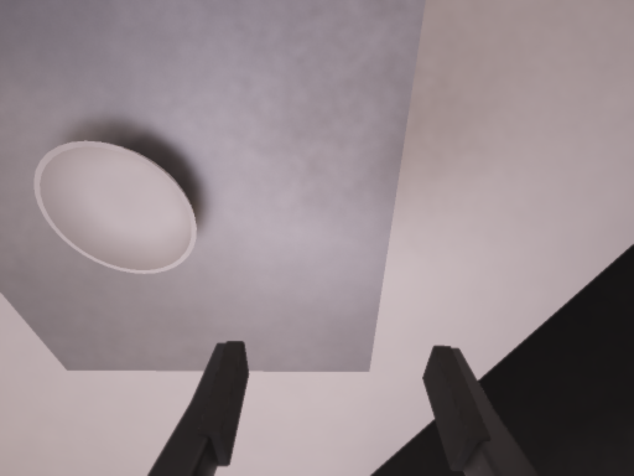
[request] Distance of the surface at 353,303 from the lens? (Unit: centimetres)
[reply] 25.7 cm.
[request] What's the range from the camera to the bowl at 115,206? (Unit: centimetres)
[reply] 20.1 cm.
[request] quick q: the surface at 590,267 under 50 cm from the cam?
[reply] Yep.
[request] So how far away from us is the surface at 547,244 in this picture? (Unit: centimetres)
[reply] 22.1 cm.
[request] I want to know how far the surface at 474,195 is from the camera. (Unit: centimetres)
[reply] 19.9 cm.
